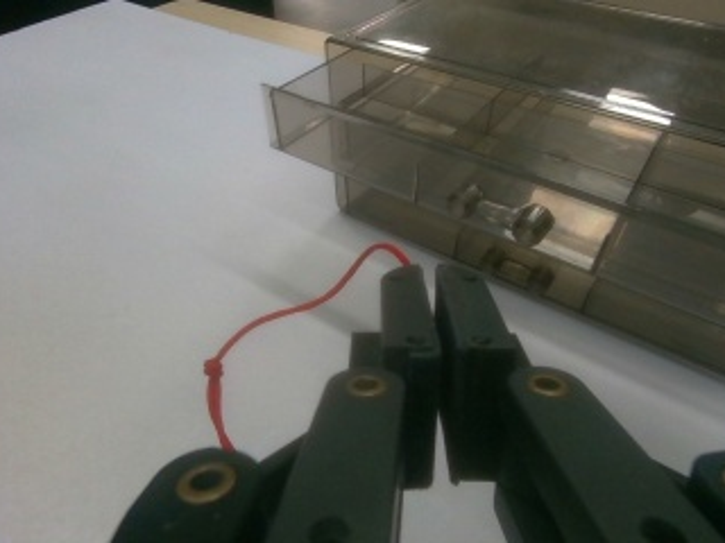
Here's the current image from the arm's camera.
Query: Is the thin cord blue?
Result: No, it's red.
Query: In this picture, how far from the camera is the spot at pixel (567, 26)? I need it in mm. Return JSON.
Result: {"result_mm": 271}
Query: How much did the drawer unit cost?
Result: I can't tell its price from the photo.
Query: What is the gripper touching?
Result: Seemingly a thin cord, at its fingertips.
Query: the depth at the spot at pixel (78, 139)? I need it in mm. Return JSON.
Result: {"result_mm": 379}
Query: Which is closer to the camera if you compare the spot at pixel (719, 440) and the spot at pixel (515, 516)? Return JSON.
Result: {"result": "spot at pixel (515, 516)"}
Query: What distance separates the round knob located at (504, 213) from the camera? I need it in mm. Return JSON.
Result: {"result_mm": 168}
